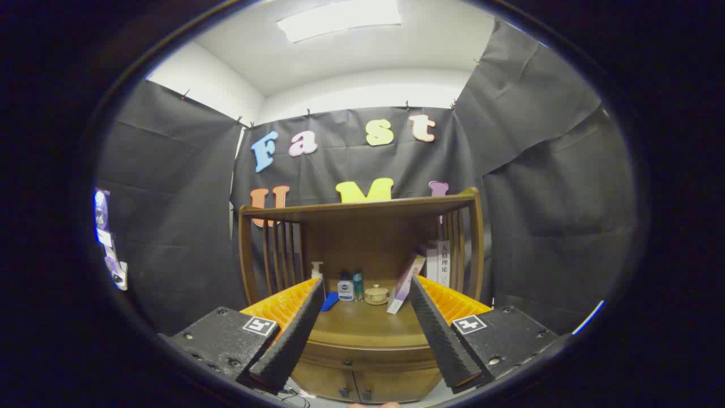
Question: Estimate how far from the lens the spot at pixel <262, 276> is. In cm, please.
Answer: 98.6 cm

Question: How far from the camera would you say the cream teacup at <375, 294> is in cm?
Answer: 55.9 cm

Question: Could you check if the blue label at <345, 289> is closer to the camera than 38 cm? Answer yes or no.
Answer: No

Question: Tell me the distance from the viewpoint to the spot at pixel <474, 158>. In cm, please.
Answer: 102.9 cm

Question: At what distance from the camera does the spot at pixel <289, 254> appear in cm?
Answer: 62.5 cm

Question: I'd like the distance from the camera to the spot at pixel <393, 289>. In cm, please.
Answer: 61.0 cm

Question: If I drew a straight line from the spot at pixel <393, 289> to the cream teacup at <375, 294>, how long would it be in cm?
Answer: 8.5 cm

